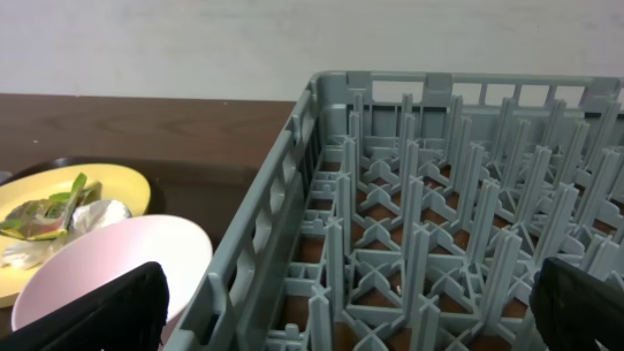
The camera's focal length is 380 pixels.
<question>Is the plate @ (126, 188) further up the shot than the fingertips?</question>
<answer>yes</answer>
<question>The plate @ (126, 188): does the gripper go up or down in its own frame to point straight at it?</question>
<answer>down</answer>
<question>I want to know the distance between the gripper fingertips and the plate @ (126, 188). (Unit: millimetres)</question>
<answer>380 millimetres</answer>
